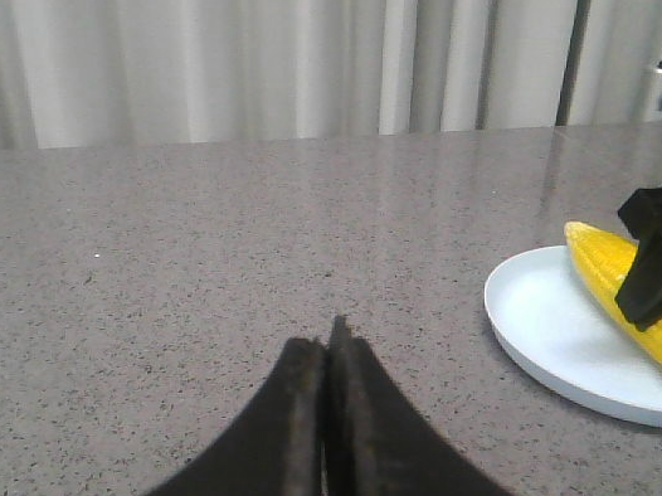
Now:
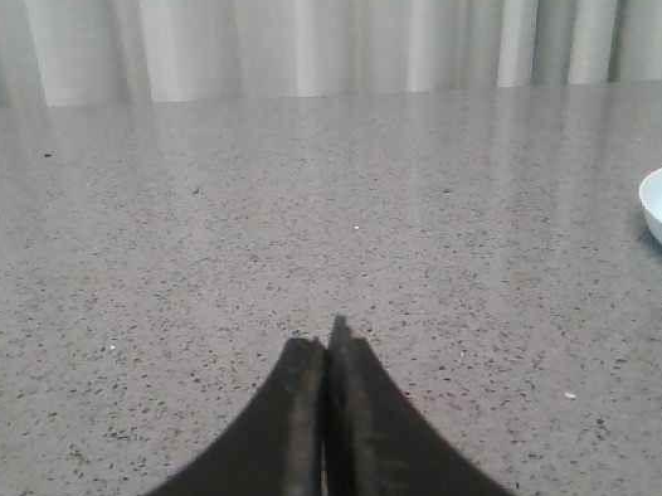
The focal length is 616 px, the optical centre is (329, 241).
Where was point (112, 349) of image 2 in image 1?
[14, 492]
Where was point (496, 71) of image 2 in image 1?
[378, 117]
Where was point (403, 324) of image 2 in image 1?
hidden
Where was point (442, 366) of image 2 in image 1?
hidden
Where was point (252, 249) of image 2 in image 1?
[146, 356]
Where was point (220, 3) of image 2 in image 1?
[106, 49]
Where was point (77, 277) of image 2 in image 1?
out of view
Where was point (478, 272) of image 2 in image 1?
hidden
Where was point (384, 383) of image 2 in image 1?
on the gripper
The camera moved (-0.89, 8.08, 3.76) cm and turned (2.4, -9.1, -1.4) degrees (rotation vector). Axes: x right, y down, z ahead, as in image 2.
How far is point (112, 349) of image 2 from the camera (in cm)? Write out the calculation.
Same point in image 1: (14, 492)
Lens distortion: small
With the camera's turn undone = (14, 492) rotated by (-2.4, 9.1, 1.4) degrees = (119, 499)
Parallax in y = 499 − 349 = 150 px
Pixels from centre = 499 − 241 = 258 px
Depth = (focal length × move down − pixels from centre × move ahead) ÷ parallax = (616 × 8.08 − 258 × 3.76) ÷ 150 = (4977.28 − 970.08) ÷ 150 = 4007.2 ÷ 150 = 26.7 cm
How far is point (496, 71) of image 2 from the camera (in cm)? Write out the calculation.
Same point in image 1: (378, 117)
Lens distortion: small
With the camera's turn undone = (378, 117) rotated by (-2.4, 9.1, 1.4) degrees = (481, 143)
Parallax in y = 143 − 71 = 72 px
Pixels from centre = 143 − 241 = -98 px
Depth = (focal length × move down − pixels from centre × move ahead) ÷ parallax = (616 × 8.08 − (-98) × 3.76) ÷ 72 = (4977.28 − (-368.48)) ÷ 72 = 5345.76 ÷ 72 = 74.2 cm
